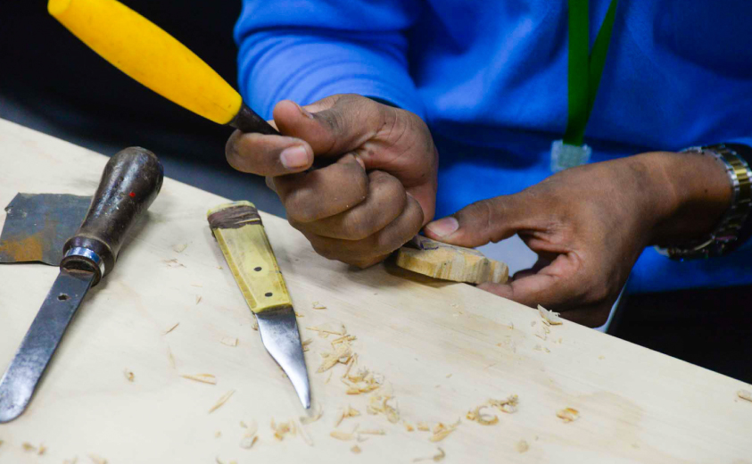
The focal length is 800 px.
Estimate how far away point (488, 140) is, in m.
0.795
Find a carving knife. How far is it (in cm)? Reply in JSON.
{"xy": [261, 287], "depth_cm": 51.5}
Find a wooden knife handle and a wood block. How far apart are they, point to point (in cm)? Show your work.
Wooden knife handle: pixel (113, 211), depth ≈ 52.9 cm
Wood block: pixel (450, 262), depth ≈ 54.2 cm
Offset across the image ≈ 22.6 cm
Depth offset = 54.2 − 52.9 = 1.3 cm
Distance = √(offset across the image² + depth offset²) = √(22.6² + 1.3²) = 22.6 cm
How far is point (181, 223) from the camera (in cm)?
58.6
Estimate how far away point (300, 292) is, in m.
0.536
